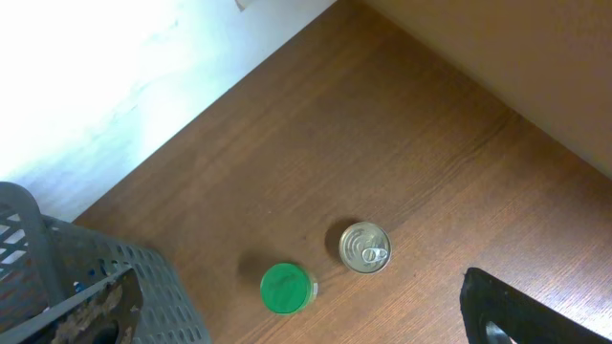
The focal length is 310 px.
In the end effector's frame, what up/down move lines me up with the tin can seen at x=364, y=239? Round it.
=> 21 cm down
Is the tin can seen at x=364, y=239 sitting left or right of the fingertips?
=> right
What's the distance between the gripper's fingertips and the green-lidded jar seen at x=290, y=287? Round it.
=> 34 cm
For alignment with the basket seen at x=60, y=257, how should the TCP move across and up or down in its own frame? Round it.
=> 23 cm left and 13 cm down
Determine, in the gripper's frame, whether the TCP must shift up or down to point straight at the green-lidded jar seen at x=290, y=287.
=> down
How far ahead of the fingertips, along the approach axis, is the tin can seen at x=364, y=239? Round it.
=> 31 cm
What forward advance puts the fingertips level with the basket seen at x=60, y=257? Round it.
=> 16 cm
